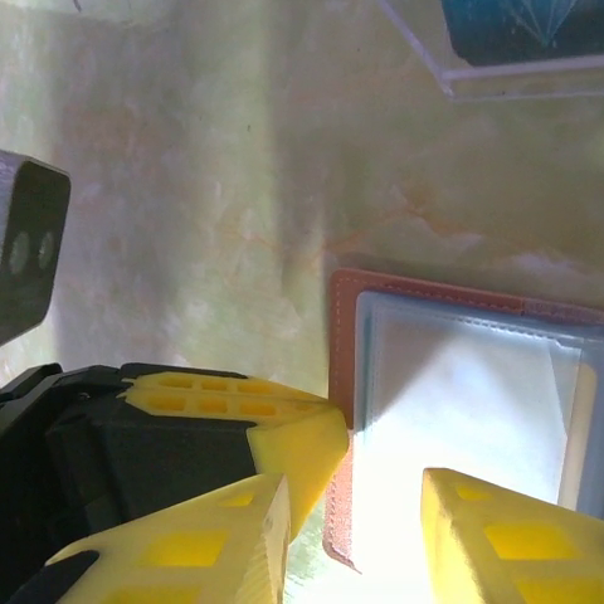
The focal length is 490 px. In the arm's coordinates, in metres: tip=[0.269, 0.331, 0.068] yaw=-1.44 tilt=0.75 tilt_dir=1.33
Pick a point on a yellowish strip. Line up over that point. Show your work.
Yellowish strip: at (583, 429)
Where the gripper would land: (456, 425)
Offset right in the picture ≈ 0.029 m
Offset up in the picture ≈ 0.007 m
Picture right, in the arm's axes = (cos(yaw), sin(yaw)) = (cos(-1.44), sin(-1.44)) = (0.130, -0.991)
Picture up, in the arm's axes = (-sin(yaw), cos(yaw)) = (0.991, 0.130)
Move = offset right · picture right + offset up · picture up = 0.029 · (0.130, -0.991) + 0.007 · (0.991, 0.130) = (0.011, -0.028) m
Target = tip + move = (0.269, 0.331) + (0.011, -0.028) = (0.280, 0.303) m
Distance to move = √(0.011² + (-0.028)²) = 0.030 m
Already lined up (within 0.02 m)? 0.030 ≥ 0.02, so no
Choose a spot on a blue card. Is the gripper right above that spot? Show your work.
Blue card: at (570, 28)
Where the gripper would land: (456, 425)
Offset right in the picture ≈ 0.022 m
Offset up in the picture ≈ 0.086 m
Picture right, in the arm's axes = (cos(yaw), sin(yaw)) = (cos(-1.44), sin(-1.44)) = (0.130, -0.991)
Picture up, in the arm's axes = (-sin(yaw), cos(yaw)) = (0.991, 0.130)
Move = offset right · picture right + offset up · picture up = 0.022 · (0.130, -0.991) + 0.086 · (0.991, 0.130) = (0.088, -0.011) m
Target = tip + move = (0.269, 0.331) + (0.088, -0.011) = (0.357, 0.320) m
Distance to move = √(0.088² + (-0.011)²) = 0.089 m
Lined up (within 0.02 m)? 0.089 ≥ 0.02, so no
